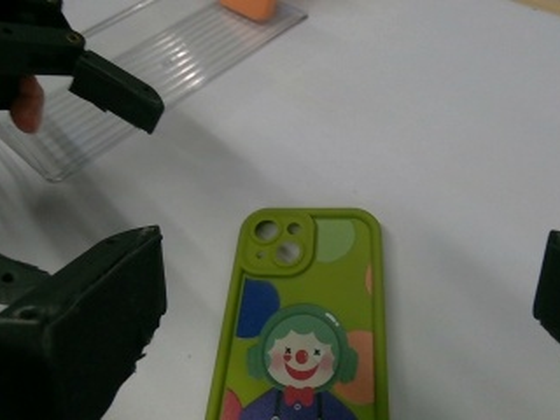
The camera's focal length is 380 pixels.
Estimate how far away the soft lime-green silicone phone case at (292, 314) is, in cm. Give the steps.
Actual size ≈ 7.3 cm
Endpoints: (226, 314), (384, 314)
Apparent size = 384 - 226 = 158 px
Distance from the camera = focal length · actual size / apparent size = 380 · 7.3 / 158 = 17.6 cm
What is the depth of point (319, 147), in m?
0.249
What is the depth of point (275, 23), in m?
0.336
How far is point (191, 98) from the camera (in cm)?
29.1
